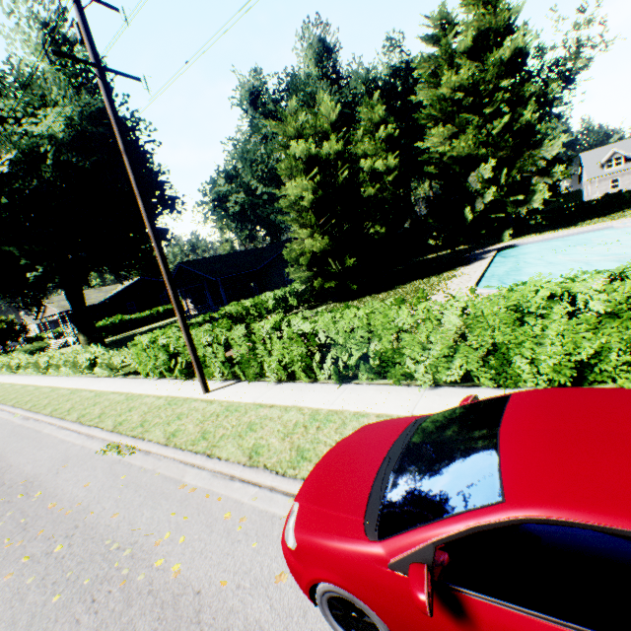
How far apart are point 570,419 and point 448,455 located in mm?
876

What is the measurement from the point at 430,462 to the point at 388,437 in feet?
2.73

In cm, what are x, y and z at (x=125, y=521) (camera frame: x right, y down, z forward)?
(-294, 318, 489)

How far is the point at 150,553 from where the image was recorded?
4133 millimetres

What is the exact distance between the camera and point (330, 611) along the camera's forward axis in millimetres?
2643

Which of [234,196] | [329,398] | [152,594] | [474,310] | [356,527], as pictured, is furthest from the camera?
[234,196]

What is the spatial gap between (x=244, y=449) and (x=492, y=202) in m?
34.8

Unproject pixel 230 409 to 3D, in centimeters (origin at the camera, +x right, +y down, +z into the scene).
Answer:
(-211, 233, 779)

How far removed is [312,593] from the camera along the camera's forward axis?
9.12ft

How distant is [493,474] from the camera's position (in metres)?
2.06

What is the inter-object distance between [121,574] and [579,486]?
4988 millimetres

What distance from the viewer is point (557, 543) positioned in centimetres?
166

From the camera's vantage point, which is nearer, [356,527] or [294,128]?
[356,527]

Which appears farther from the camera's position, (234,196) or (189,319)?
(234,196)

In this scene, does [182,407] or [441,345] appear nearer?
[441,345]

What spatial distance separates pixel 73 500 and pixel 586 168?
2754 inches

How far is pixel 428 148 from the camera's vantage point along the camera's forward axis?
189 feet

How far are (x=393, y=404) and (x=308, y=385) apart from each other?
8.68ft

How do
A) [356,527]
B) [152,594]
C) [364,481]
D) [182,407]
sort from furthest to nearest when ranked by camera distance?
[182,407]
[152,594]
[364,481]
[356,527]

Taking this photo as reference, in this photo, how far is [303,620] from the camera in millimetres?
2914

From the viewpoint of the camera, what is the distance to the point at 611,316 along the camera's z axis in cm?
457

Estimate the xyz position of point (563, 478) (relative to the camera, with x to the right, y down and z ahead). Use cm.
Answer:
(142, 93, 181)

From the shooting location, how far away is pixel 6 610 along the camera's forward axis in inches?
150
